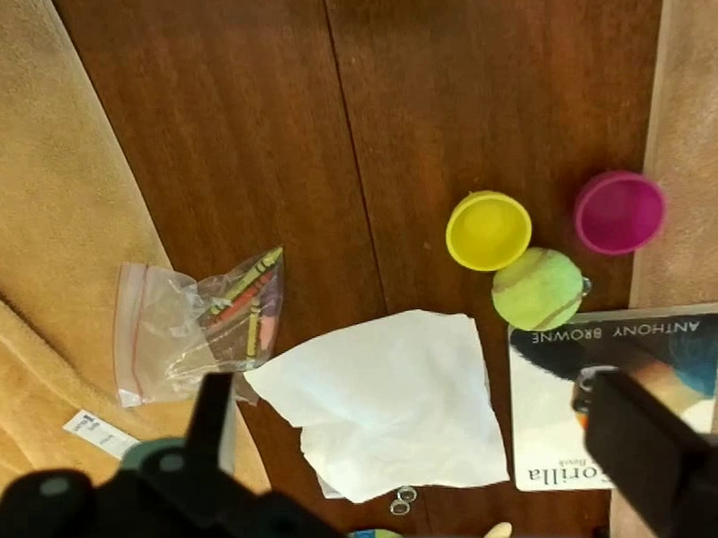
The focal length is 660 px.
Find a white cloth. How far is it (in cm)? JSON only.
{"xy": [380, 385], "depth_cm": 57.4}
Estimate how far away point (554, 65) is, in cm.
43.7
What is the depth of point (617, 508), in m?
0.625
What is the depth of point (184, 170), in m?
0.506
